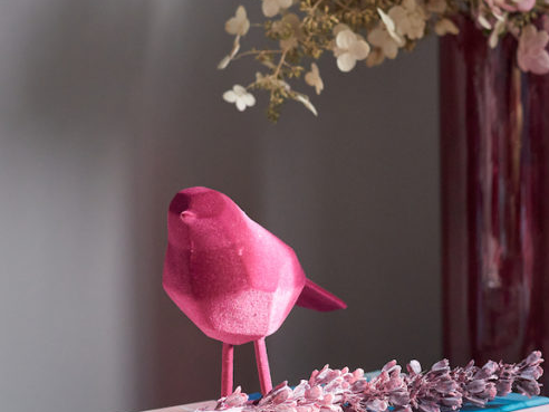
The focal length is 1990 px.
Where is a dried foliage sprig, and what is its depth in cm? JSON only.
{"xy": [360, 399], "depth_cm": 117.2}
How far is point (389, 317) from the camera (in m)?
1.675
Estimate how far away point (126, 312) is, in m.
1.504
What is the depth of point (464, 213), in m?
1.433
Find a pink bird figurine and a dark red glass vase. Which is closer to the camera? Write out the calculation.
Pink bird figurine: pixel (233, 275), depth ≈ 118.8 cm
Dark red glass vase: pixel (509, 203), depth ≈ 141.8 cm
Comparison: 118.8 < 141.8
Answer: pink bird figurine
